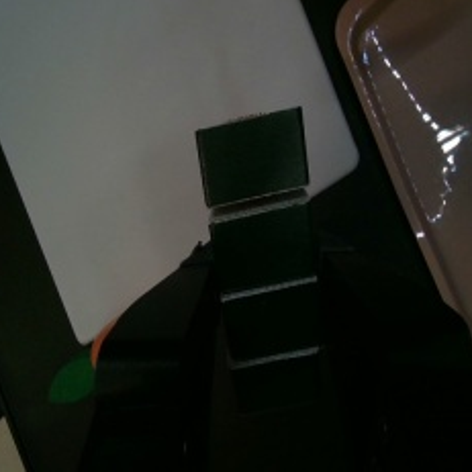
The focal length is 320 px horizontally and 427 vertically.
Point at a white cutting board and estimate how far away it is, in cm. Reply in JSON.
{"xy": [105, 68], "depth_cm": 27.2}
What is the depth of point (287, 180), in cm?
10.6
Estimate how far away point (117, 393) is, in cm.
7.0
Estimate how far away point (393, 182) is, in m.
0.23
